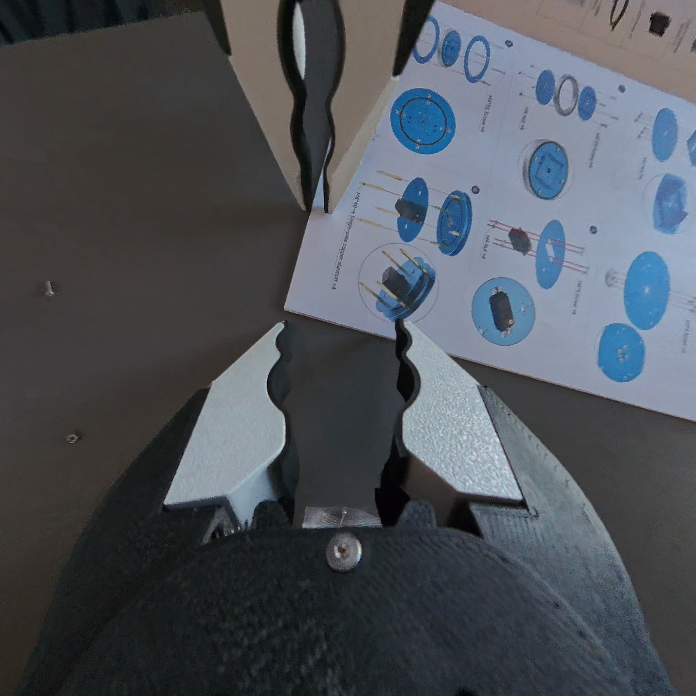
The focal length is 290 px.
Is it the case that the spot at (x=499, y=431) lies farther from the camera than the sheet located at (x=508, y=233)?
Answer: No.
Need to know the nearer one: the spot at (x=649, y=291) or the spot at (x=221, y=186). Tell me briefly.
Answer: Going with the spot at (x=221, y=186).
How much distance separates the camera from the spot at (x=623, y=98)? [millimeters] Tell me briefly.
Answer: Roughly 191 millimetres from the viewpoint.
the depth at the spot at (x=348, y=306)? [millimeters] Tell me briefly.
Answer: Maybe 160 millimetres.
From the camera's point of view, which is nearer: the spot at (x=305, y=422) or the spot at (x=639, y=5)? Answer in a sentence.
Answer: The closer one is the spot at (x=305, y=422).
